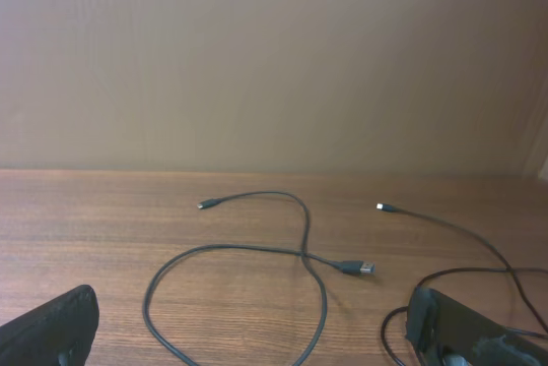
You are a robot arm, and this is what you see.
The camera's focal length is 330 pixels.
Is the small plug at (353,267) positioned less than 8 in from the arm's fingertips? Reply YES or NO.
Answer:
NO.
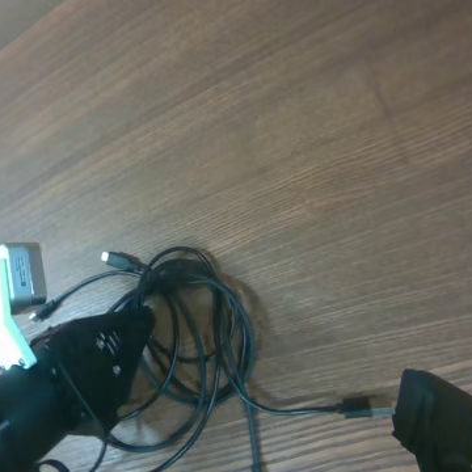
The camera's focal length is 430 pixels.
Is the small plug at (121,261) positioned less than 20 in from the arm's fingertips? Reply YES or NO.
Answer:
YES.
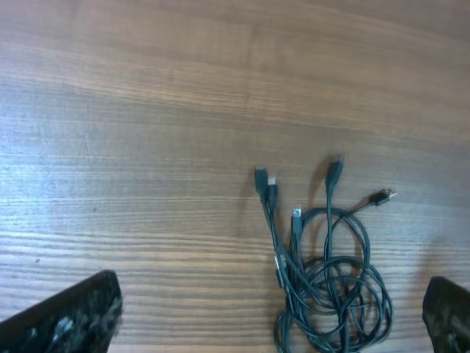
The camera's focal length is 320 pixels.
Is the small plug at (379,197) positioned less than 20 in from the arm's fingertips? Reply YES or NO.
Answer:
YES.
